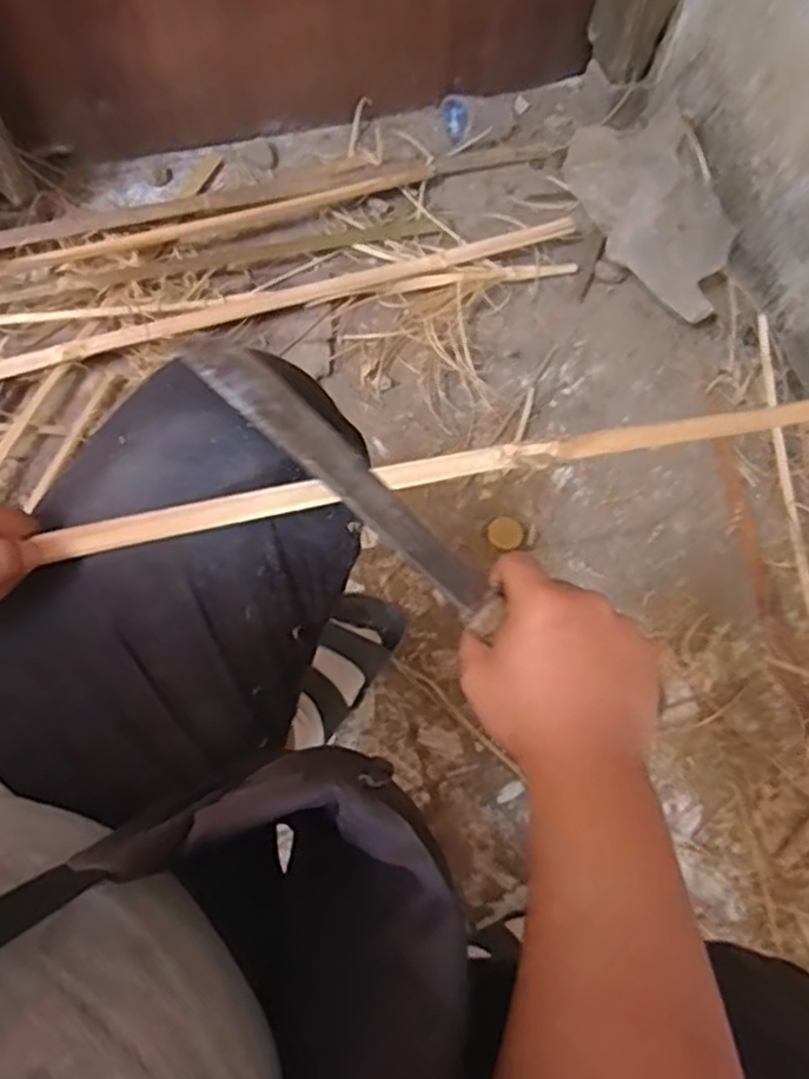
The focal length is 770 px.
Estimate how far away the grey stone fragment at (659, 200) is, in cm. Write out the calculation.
Edge pixels: (590, 125), (707, 319)
Real size ≈ 29.0 cm
Size in the image = √((707 − 590)² + (319 − 125)²) = 227 px
Distance = focal length × real size / size in the image = 770 × 29.0 / 227 = 98.4 cm
